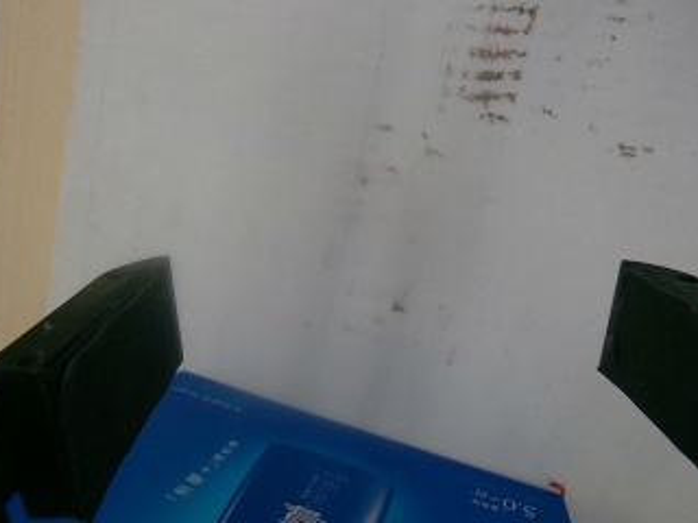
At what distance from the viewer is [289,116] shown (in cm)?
27.9

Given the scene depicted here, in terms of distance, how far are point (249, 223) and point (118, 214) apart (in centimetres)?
9.4

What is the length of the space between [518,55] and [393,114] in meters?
0.07

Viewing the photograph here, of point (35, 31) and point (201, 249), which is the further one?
point (35, 31)

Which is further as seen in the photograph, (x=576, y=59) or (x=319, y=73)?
(x=319, y=73)

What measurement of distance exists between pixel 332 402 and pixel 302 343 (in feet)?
0.13

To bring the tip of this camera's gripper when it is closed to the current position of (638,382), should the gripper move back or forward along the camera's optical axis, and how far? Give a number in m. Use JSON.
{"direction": "back", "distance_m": 0.031}

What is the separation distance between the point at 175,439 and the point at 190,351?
83 millimetres

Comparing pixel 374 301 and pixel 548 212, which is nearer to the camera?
pixel 548 212

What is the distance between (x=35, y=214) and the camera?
0.34 meters

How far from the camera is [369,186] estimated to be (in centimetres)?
27.2

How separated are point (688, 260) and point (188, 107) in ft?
0.96

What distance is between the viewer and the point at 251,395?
0.972ft

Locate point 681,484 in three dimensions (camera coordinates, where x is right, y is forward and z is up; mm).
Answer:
(175, 249, -118)

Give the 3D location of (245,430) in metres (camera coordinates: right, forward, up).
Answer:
(-0.056, 0.254, -0.091)

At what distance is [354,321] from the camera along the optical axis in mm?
282

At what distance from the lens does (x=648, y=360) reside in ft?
0.26

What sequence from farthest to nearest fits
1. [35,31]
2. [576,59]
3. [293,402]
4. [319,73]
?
[35,31] → [293,402] → [319,73] → [576,59]

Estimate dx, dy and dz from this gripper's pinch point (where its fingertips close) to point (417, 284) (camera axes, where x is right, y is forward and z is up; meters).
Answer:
(0.031, 0.157, -0.006)

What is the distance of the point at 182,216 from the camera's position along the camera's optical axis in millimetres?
301

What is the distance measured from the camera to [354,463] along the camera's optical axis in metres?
0.25

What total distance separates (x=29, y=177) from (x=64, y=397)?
35.3cm

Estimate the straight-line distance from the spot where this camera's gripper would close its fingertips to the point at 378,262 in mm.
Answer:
162

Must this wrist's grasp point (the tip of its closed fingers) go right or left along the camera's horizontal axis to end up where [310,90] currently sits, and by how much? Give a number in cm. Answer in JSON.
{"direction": "left", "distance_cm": 3.0}

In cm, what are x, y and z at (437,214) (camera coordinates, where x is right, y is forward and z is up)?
(4.9, 26.5, 2.6)

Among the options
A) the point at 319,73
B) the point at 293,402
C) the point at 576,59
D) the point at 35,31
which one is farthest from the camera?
the point at 35,31

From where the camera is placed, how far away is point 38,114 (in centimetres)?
33.6
